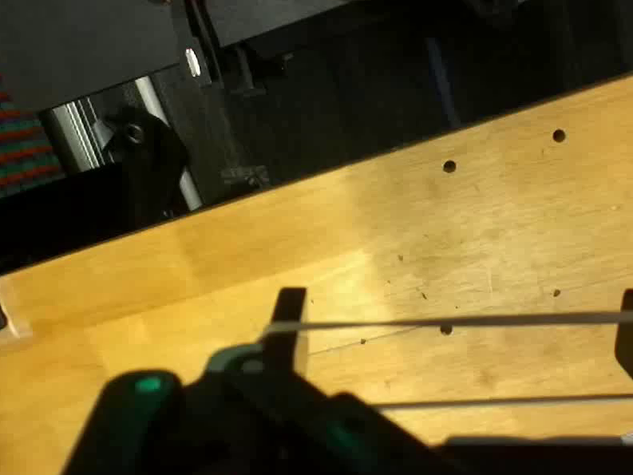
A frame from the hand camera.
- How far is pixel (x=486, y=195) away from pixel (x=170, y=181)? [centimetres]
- About 121 cm.
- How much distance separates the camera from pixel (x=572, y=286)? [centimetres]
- About 45 cm.
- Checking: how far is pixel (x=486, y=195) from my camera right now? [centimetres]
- About 44 cm.
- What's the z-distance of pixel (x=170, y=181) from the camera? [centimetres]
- About 154 cm.
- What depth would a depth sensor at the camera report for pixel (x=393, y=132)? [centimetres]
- About 138 cm.
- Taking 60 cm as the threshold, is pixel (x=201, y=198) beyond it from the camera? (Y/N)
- Y.
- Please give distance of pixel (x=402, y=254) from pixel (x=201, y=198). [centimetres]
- About 116 cm.
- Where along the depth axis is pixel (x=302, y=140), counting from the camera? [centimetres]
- About 144 cm.
